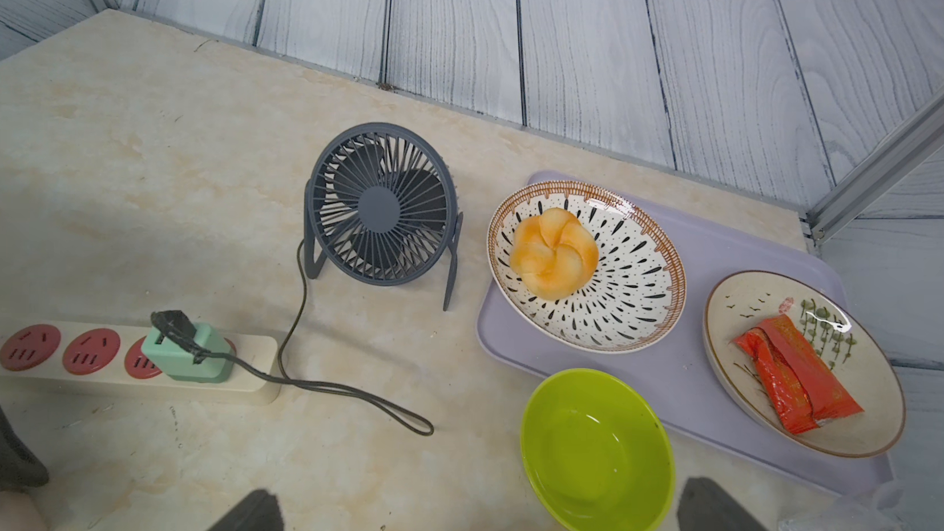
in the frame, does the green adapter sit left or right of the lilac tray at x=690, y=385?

Left.

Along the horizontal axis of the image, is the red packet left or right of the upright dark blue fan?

Right.

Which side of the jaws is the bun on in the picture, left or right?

Right.

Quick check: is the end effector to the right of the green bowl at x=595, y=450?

No.

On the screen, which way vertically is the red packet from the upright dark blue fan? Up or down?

Down.

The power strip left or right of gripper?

Left.

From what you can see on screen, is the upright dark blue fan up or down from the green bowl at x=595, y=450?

Up.

